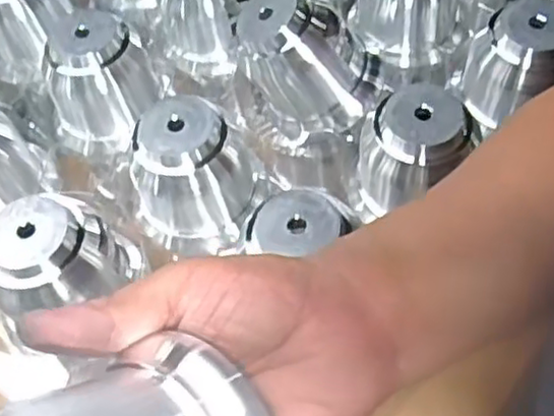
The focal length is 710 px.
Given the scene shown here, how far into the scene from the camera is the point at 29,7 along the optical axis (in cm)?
55.4

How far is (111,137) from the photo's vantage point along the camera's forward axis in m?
0.52

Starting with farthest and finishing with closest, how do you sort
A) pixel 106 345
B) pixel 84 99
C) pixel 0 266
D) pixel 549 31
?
pixel 84 99, pixel 549 31, pixel 0 266, pixel 106 345

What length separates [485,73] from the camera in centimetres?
47.7

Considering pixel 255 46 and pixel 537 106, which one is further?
pixel 255 46

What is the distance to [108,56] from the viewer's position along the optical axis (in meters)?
0.49

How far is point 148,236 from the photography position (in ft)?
1.55

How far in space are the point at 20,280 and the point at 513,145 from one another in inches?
10.55

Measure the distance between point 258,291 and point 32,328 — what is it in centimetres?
7.1

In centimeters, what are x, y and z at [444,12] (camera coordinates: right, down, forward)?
(12.6, -14.7, 51.6)

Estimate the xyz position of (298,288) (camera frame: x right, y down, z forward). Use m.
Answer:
(0.007, 0.026, 0.240)

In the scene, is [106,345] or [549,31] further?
[549,31]

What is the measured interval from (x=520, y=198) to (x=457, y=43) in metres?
0.31

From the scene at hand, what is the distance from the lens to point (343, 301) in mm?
241

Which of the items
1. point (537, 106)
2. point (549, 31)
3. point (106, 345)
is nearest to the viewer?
point (106, 345)

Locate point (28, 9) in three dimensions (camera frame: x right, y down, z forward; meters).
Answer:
(-0.196, -0.158, 0.554)

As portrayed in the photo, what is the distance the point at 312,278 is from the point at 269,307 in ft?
0.07

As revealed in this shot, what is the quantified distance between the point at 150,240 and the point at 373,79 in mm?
194

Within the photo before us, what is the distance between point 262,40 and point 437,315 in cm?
25.7

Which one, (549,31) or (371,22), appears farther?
(371,22)

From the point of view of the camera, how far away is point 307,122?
19.42 inches

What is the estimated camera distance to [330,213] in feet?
1.27

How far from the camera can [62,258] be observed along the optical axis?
0.41m
